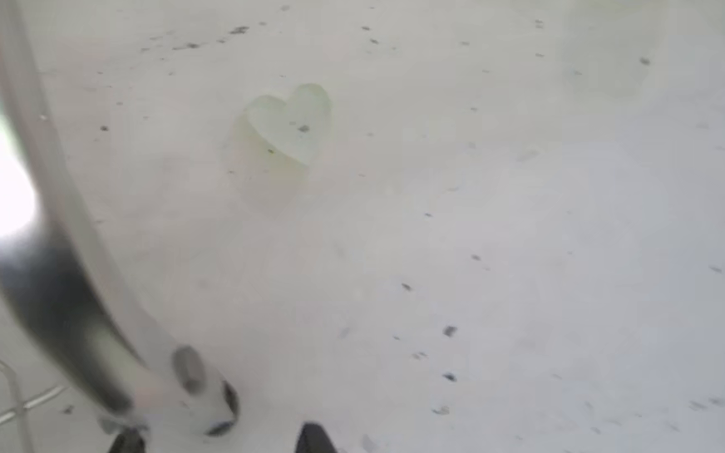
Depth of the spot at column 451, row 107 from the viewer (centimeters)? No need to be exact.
23 cm
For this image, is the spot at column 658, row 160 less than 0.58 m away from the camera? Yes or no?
yes
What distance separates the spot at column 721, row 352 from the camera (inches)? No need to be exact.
8 in
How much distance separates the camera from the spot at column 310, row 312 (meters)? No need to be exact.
0.20 m
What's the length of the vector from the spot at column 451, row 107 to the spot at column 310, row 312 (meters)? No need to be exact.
0.09 m
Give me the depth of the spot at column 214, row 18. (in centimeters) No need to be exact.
23 cm
